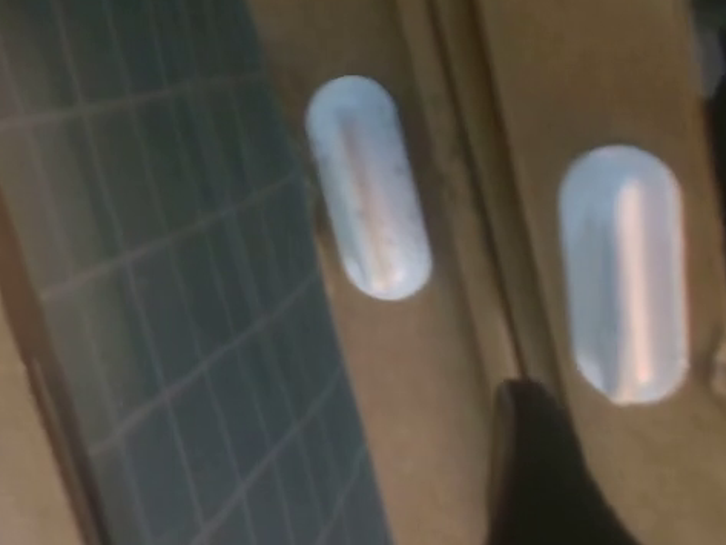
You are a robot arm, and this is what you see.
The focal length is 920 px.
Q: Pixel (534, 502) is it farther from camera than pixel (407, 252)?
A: no
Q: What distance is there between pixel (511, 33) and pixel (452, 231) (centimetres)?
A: approximately 3.2 cm
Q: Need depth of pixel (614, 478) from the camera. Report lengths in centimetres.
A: approximately 15.3 cm
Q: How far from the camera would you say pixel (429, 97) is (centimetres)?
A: approximately 14.1 cm
